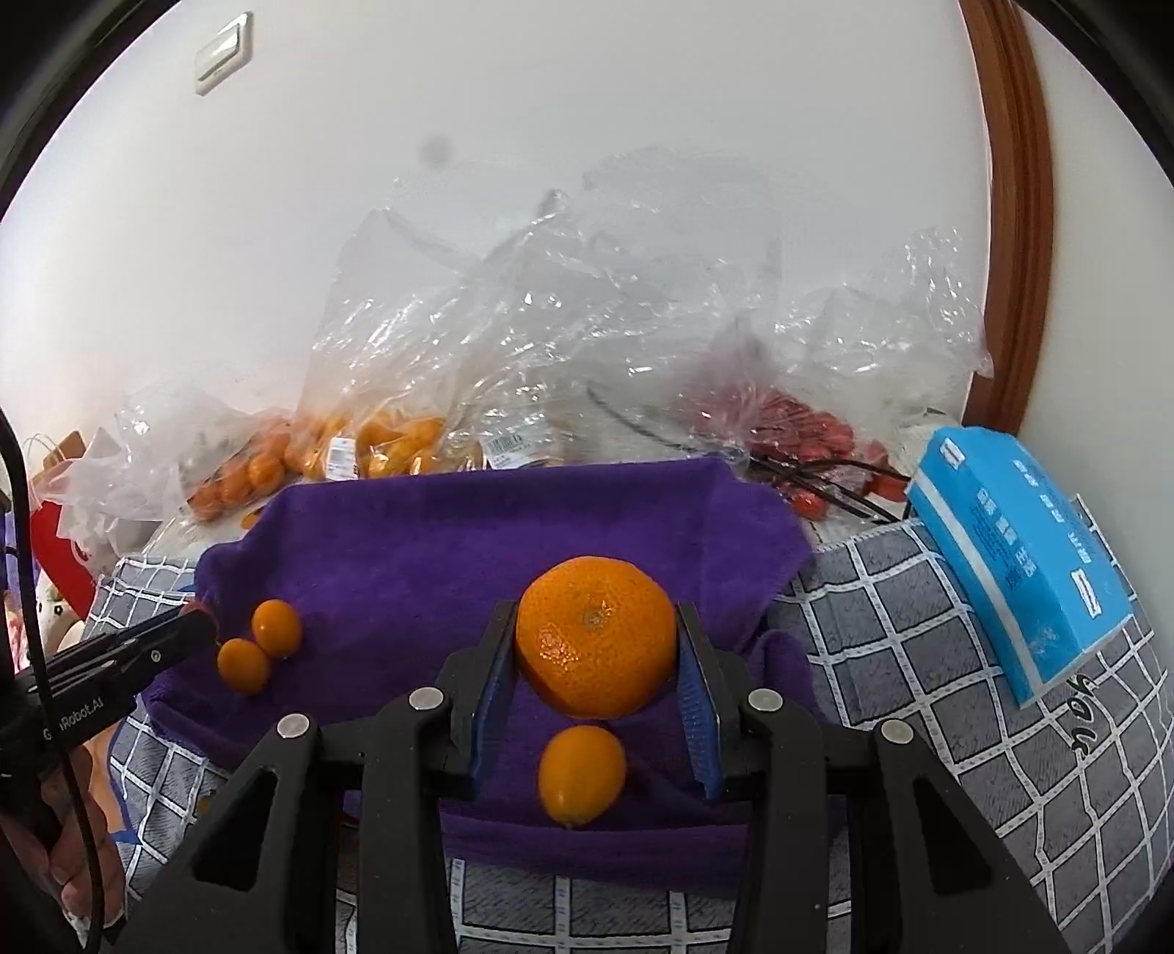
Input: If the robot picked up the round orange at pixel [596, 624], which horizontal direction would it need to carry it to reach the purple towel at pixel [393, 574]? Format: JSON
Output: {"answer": "left"}
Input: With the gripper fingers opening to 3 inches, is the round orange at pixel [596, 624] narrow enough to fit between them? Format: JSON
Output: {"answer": true}
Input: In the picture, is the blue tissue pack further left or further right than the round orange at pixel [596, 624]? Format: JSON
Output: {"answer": "right"}
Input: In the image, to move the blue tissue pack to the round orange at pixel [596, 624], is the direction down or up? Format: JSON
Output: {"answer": "down"}
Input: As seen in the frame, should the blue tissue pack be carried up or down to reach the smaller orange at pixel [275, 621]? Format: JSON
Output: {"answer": "down"}
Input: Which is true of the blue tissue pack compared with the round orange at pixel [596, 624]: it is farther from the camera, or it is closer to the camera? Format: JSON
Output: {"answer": "farther"}
